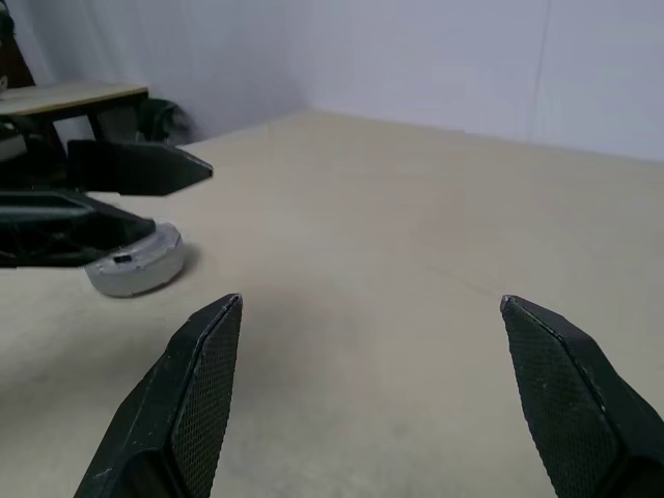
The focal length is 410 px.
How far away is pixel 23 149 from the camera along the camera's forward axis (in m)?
0.170

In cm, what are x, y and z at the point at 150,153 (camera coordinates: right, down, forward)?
(-8.2, -4.5, 19.1)

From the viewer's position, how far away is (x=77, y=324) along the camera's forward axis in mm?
321

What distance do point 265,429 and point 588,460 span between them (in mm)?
183

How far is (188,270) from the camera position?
0.374 meters

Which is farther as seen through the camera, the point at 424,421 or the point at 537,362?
the point at 424,421

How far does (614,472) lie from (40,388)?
315 millimetres

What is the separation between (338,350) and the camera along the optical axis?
26.3 centimetres

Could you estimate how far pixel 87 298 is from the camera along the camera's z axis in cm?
35.1

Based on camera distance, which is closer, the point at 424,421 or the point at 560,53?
the point at 424,421

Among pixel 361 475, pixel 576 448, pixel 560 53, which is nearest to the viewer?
pixel 576 448

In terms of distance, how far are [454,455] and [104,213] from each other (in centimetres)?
18.3

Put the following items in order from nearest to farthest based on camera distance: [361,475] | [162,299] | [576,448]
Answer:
[576,448] → [361,475] → [162,299]

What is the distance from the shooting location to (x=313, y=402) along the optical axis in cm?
23.2

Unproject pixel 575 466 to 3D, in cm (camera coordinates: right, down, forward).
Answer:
(4.4, 3.8, 7.1)

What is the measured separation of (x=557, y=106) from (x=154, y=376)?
648 mm

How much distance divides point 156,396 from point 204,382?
0.010 metres

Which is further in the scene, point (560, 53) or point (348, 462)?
point (560, 53)

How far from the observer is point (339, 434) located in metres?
0.213

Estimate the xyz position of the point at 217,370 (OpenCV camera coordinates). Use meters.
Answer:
(-0.022, 0.025, 0.084)

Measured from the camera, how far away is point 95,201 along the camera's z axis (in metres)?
0.123

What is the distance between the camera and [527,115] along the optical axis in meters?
0.601
